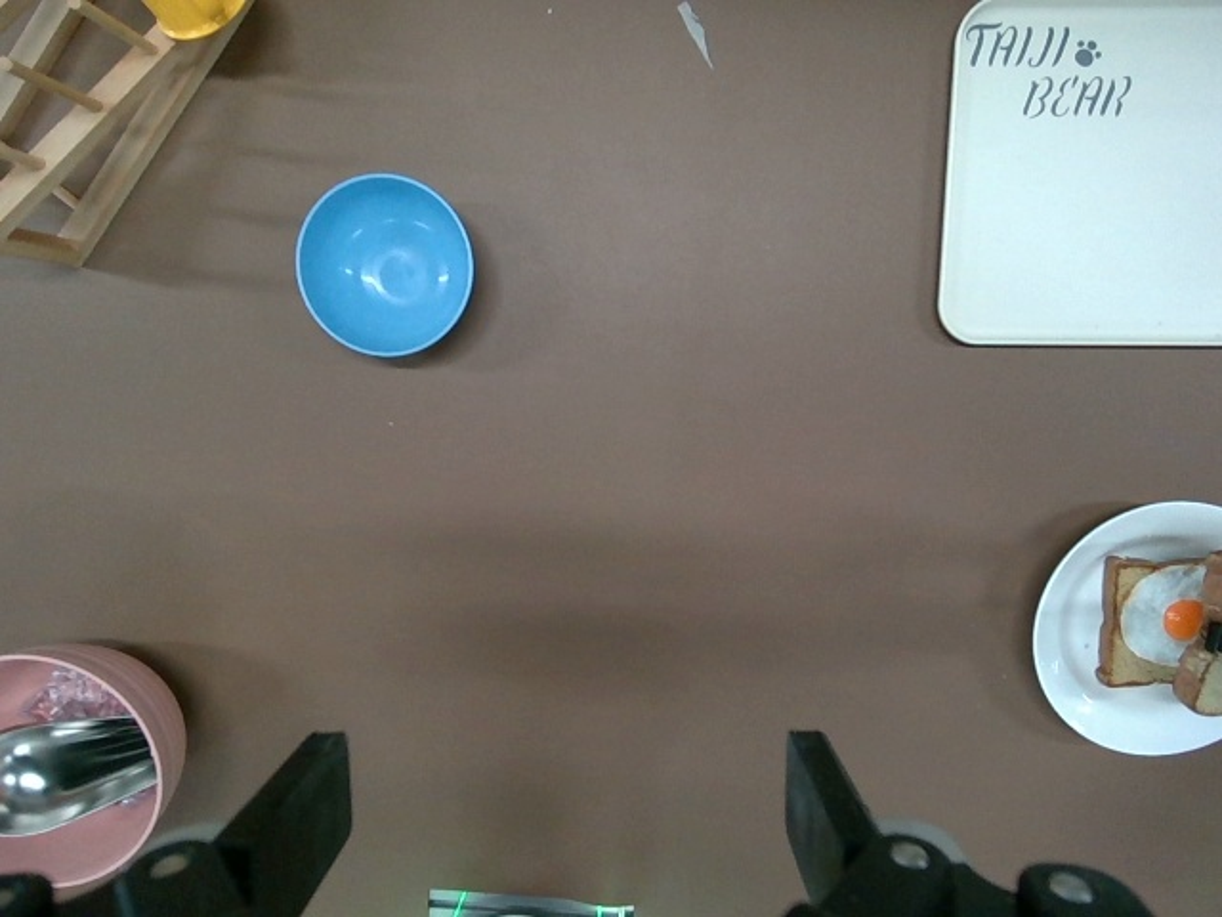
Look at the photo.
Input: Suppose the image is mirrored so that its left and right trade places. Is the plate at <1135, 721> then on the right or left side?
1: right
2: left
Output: 2
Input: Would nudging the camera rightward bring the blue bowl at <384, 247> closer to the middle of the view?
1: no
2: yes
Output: 1
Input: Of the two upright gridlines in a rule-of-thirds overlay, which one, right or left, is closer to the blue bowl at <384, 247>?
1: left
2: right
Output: 1
